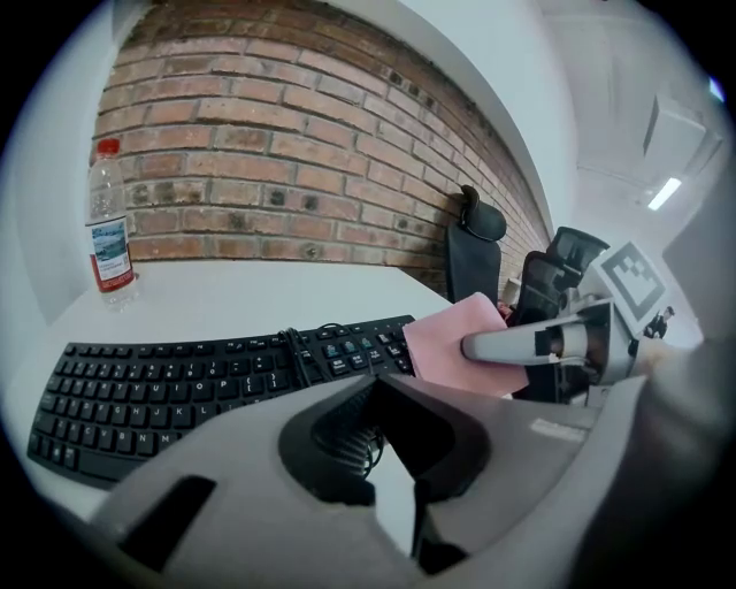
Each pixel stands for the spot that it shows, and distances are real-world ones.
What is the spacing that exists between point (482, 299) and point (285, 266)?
15.24 inches

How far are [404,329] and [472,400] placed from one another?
0.12m

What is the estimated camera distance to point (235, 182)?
0.27 metres

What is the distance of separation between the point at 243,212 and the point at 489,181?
3.176 feet

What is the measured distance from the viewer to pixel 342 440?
7.0cm

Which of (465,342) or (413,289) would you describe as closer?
(465,342)

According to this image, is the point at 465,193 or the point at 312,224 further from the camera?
the point at 465,193

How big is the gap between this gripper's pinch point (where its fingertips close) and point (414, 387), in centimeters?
2.7

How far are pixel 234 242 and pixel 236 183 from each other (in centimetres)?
12.9

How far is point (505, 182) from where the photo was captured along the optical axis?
716 millimetres

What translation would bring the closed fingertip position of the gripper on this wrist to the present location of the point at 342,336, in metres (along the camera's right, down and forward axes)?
(-0.040, -0.007, 0.069)

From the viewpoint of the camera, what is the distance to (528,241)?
50.90 inches

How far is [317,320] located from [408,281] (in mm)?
323

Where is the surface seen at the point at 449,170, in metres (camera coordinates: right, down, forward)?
(0.274, -0.435, 0.518)

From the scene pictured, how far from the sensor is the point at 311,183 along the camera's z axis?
1.157ft

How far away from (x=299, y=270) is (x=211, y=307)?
204 millimetres

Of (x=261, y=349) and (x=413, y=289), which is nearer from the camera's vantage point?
(x=261, y=349)

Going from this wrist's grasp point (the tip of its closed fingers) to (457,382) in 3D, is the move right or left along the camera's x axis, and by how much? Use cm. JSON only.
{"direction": "right", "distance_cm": 7.3}

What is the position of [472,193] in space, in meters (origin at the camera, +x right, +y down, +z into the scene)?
(0.327, -0.324, 0.481)

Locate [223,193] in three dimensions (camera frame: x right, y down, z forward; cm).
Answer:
(-31.1, -20.7, 26.9)

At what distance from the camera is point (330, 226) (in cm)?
42.5

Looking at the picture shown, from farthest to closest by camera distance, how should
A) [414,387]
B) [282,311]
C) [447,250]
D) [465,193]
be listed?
[465,193]
[447,250]
[282,311]
[414,387]

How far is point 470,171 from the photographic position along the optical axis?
1.868 feet

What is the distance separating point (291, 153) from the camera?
0.30 metres

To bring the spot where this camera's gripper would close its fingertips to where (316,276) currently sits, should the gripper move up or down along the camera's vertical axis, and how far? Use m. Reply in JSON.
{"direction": "up", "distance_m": 0.087}

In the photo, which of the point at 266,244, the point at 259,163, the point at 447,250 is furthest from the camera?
the point at 447,250

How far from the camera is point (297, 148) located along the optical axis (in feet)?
0.99
